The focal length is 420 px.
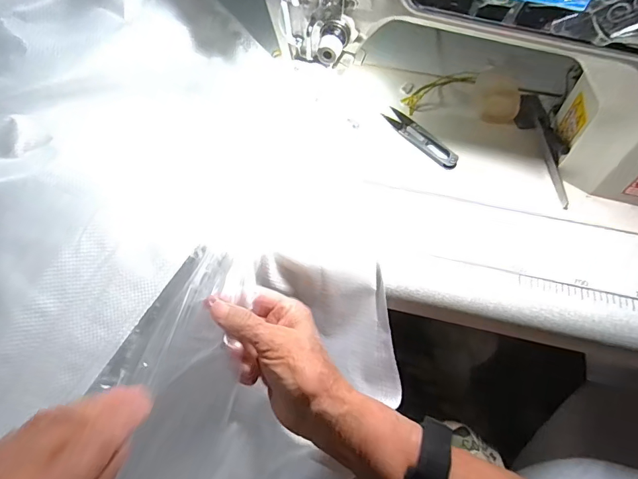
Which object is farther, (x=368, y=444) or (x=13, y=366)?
(x=13, y=366)

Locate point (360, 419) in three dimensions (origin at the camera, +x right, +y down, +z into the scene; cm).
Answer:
(2.8, 12.0, 28.0)

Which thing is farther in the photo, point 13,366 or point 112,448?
point 13,366

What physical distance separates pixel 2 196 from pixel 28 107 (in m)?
0.078

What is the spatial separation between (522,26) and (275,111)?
0.751 feet

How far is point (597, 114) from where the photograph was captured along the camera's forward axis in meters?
0.345

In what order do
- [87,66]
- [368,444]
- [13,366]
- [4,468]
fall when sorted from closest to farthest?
[4,468]
[368,444]
[13,366]
[87,66]

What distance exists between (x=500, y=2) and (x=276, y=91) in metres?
0.221

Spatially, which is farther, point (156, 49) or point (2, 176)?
point (156, 49)

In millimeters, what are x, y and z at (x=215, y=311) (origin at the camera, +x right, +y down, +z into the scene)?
(-76, 53, 306)

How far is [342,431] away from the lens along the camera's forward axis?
280 mm

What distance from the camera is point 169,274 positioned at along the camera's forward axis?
0.349 m

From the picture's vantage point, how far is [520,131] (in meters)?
0.431

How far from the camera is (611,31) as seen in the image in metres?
0.270

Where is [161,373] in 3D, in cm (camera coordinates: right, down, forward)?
(-11.6, 9.9, 30.9)

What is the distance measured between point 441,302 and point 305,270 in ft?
0.384

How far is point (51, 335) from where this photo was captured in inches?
12.52

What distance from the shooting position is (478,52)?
49.3 centimetres

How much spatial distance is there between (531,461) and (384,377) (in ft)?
0.861

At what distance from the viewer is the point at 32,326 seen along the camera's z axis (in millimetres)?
315

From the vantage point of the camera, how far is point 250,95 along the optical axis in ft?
1.368

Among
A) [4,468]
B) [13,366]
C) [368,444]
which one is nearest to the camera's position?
[4,468]

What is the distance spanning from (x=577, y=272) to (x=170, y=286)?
341mm
